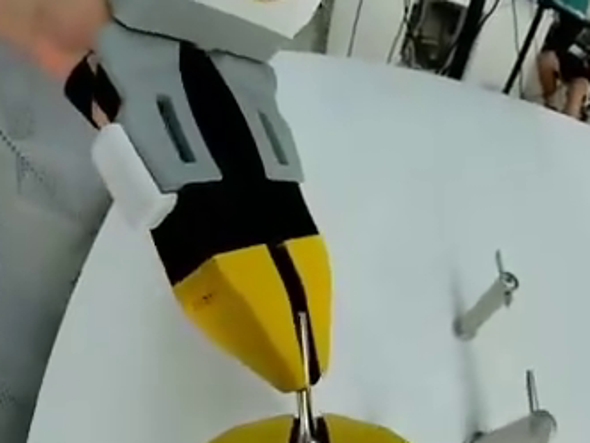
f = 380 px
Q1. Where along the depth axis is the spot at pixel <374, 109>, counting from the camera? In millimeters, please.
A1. around 406 mm

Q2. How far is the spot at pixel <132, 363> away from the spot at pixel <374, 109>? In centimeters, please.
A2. around 34.9 cm

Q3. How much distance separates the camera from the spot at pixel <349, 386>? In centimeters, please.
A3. around 20.1 cm

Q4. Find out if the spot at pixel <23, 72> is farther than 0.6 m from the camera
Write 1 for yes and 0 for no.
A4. 0

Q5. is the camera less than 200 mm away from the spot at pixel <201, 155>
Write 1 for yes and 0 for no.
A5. 1

